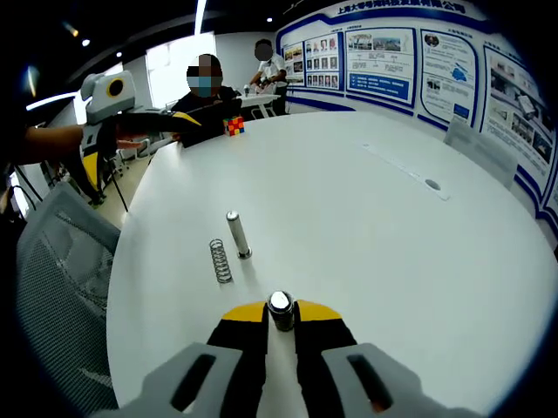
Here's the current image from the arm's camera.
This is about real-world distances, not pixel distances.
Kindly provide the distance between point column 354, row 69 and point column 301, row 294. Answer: 293.6 centimetres
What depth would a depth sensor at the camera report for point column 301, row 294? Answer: 15.8 centimetres
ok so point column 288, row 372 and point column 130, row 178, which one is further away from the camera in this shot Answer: point column 130, row 178
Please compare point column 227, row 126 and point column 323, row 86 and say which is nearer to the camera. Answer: point column 227, row 126
